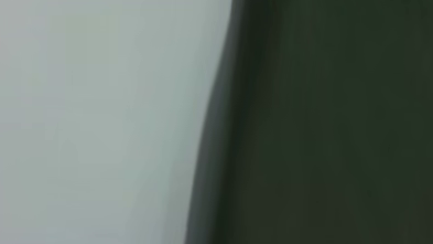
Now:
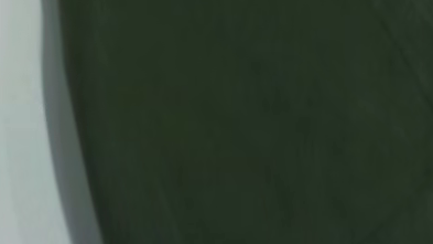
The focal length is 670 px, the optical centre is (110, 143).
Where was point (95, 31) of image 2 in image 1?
[271, 40]
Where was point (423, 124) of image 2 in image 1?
out of view
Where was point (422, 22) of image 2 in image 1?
out of view
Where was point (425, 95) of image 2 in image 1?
out of view
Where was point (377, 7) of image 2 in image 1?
out of view
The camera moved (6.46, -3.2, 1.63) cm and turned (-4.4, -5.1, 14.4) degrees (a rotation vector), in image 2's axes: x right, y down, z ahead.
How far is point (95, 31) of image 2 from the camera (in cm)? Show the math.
Match in image 1: (271, 40)
Lens distortion: small
Corrected for the turn = (271, 40) rotated by (4.4, 5.1, -14.4) degrees = (299, -62)
Shift in x = 299 − 95 = 204 px
Pixels from centre = 299 − 110 = 189 px
Depth = (focal length × move right − pixels from centre × move ahead) / shift = (670 × 6.46 − 189 × 1.63) / 204 = (4328.2 − 308.07) / 204 = 4020.13 / 204 = 19.7 cm
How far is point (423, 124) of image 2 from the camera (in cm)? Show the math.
Match in image 1: out of view, so can't triangulate
Depth ≈ 24.5 cm
